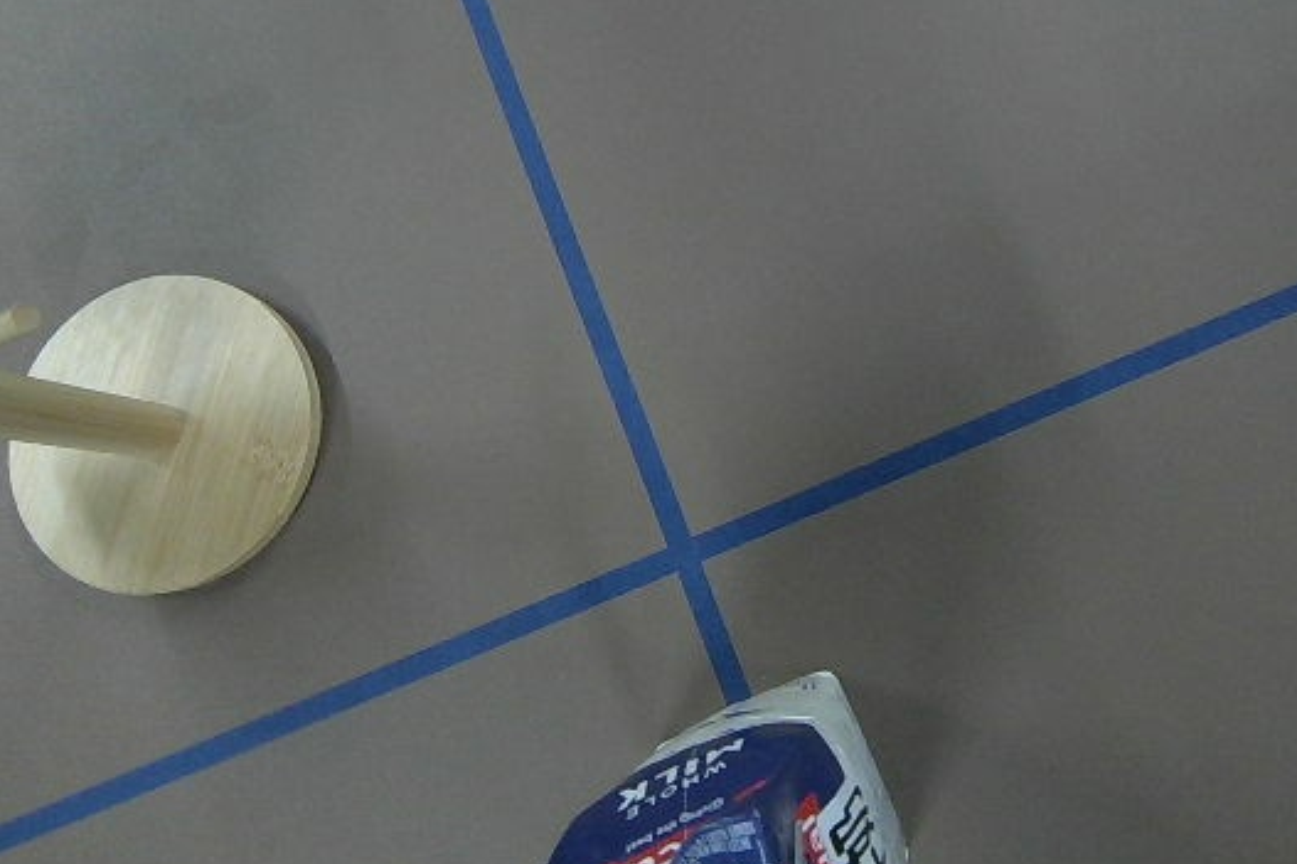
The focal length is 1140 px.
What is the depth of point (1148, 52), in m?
0.466
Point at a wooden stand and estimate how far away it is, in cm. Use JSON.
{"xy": [163, 417], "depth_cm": 44.3}
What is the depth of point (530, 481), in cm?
45.2
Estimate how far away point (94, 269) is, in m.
0.485
